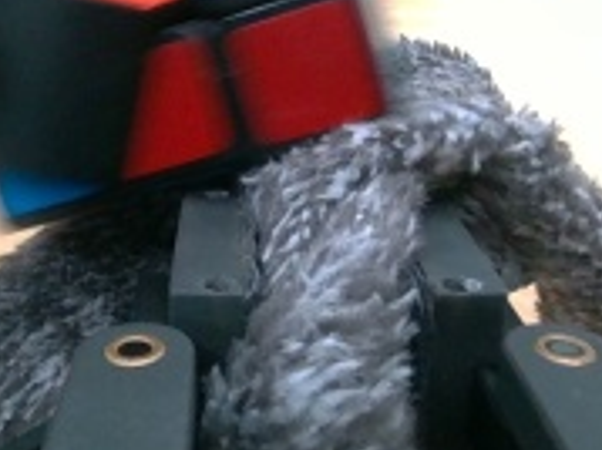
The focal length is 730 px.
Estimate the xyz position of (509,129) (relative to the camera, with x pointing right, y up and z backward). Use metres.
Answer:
(0.027, 0.013, -0.098)

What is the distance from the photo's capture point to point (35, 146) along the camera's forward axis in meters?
0.102

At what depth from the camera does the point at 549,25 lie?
0.437m

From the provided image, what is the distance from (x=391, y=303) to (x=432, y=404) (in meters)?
0.012

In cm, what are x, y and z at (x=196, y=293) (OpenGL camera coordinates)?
(-1.1, -0.7, -7.7)

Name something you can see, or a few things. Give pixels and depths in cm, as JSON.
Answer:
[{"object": "cloth", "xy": [344, 344], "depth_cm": 7.4}]

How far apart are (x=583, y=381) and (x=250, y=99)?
0.199ft

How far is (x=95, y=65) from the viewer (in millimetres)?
102

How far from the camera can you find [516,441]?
0.231 feet

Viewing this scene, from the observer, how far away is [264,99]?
0.106m

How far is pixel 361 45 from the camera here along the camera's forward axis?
10.1 centimetres

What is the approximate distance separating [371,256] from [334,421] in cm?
1.9

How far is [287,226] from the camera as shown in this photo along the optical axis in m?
0.085

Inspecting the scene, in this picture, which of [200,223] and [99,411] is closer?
[99,411]

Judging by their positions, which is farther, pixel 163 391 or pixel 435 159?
pixel 435 159

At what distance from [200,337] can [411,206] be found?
0.030m

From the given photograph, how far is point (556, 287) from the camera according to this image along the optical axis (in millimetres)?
115

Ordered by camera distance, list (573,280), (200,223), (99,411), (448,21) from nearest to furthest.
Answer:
(99,411)
(200,223)
(573,280)
(448,21)
